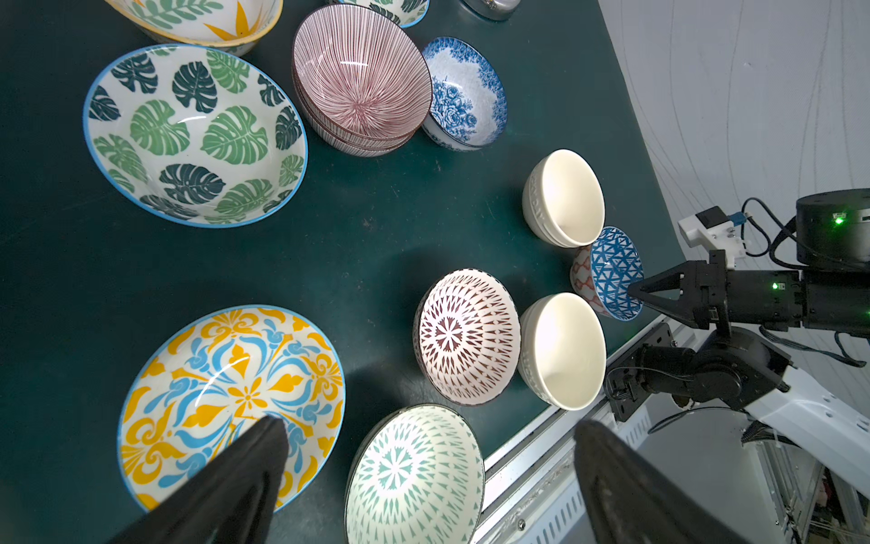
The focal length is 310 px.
> The yellow bowl at (225, 391) within 5 inches of the fingers' ends?
No
